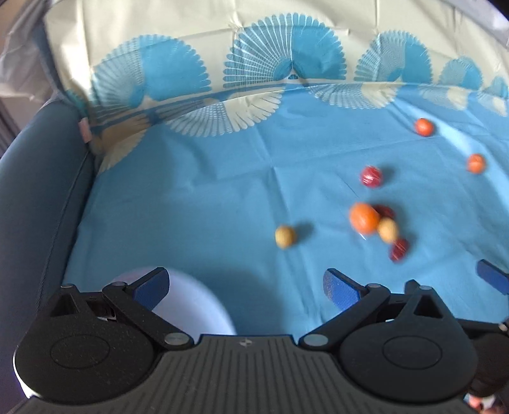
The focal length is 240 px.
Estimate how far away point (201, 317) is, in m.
0.22
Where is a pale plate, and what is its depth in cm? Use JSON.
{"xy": [194, 306], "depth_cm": 22.7}
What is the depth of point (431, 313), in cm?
6.9
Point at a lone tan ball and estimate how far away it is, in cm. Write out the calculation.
Position in the image: (285, 236)
Endpoints: (282, 225), (289, 247)
Span in the image = √((289 - 282)² + (247 - 225)²) = 23 px
True span ≈ 2.6 cm
Depth = focal length · true span / span in the image = 240 · 2.6 / 23 = 27.1 cm
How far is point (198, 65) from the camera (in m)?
0.39
